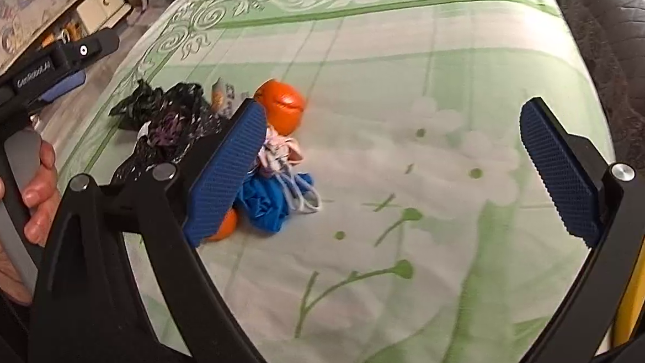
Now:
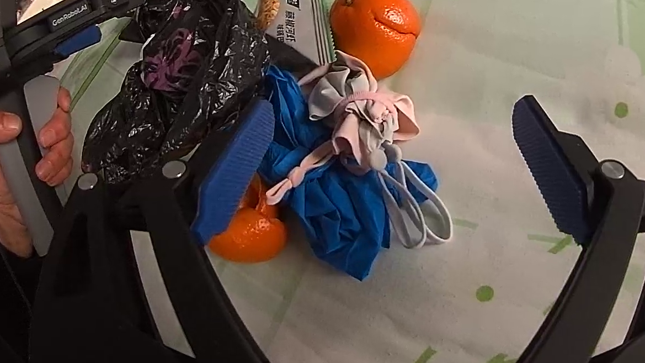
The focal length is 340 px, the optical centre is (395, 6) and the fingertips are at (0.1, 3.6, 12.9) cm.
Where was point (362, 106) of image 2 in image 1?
[266, 142]
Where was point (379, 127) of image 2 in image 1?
[275, 151]
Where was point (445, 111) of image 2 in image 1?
[319, 147]
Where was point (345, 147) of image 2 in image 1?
[260, 163]
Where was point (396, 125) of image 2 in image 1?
[287, 153]
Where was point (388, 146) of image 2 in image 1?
[281, 161]
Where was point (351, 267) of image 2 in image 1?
[268, 224]
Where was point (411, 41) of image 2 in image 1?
[298, 111]
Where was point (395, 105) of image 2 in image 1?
[286, 143]
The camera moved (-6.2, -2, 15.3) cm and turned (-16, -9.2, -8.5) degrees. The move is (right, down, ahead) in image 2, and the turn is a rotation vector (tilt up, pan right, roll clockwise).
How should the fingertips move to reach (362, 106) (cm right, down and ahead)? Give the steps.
In image 1: (266, 142)
Lens distortion: too large to triangulate
Estimated depth ≈ 14.4 cm
Right of the camera ≈ -1.4 cm
Down from the camera ≈ 4.4 cm
From the fingertips = (right, down, depth) - fingertips = (-1.4, 4.4, 14.4) - (0.1, 3.6, 12.9) = (-1.5, 0.8, 1.5) cm
If I closed now, would that point be between the fingertips? maybe
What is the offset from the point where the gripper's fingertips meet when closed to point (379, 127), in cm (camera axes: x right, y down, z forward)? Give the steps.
In image 1: (275, 151)
Lens distortion: too large to triangulate
Estimated depth ≈ 14.0 cm
Right of the camera ≈ -0.7 cm
Down from the camera ≈ 5.2 cm
From the fingertips = (right, down, depth) - fingertips = (-0.7, 5.2, 14.0) - (0.1, 3.6, 12.9) = (-0.8, 1.6, 1.1) cm
If I closed now, would that point be between the fingertips? no
